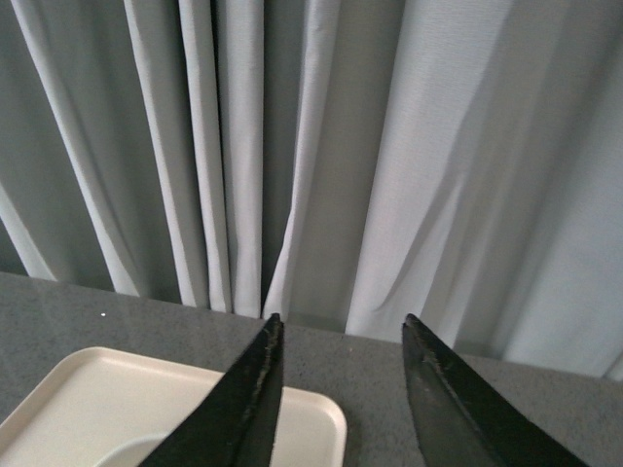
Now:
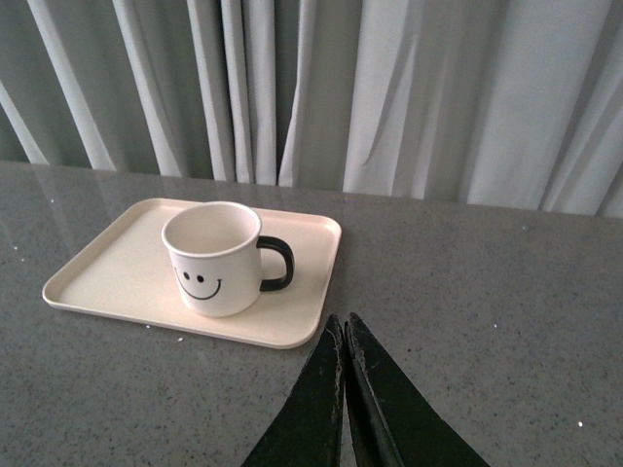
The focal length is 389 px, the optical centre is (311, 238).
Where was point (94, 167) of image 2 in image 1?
[31, 275]
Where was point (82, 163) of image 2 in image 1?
[16, 270]
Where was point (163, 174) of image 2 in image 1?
[117, 291]
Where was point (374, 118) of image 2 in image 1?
[394, 262]
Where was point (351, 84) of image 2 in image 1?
[364, 210]
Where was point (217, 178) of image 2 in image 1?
[185, 302]
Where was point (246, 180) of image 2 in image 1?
[222, 309]
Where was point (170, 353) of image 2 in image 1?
out of view
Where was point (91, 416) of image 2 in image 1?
out of view
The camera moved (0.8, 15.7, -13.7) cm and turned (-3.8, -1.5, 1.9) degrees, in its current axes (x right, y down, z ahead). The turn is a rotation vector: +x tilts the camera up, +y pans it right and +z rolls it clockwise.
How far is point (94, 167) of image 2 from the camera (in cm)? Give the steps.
Match in image 1: (31, 275)
Lens distortion: small
Corrected for the turn = (31, 275) rotated by (3.8, 1.5, -1.9) degrees = (48, 258)
Shift in y = 258 - 167 = 91 px
Pixels from centre = 258 - 238 = 20 px
Depth = (focal length · move down - pixels from centre · move ahead) / shift = (389 · 15.7 - 20 · (-13.7)) / 91 = (6107.3 - (-274)) / 91 = 6381.3 / 91 = 70.1 cm
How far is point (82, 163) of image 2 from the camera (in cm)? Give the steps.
Match in image 1: (16, 270)
Lens distortion: small
Corrected for the turn = (16, 270) rotated by (3.8, 1.5, -1.9) degrees = (34, 253)
Shift in y = 253 - 163 = 90 px
Pixels from centre = 253 - 238 = 15 px
Depth = (focal length · move down - pixels from centre · move ahead) / shift = (389 · 15.7 - 15 · (-13.7)) / 90 = (6107.3 - (-205.5)) / 90 = 6312.8 / 90 = 70.1 cm
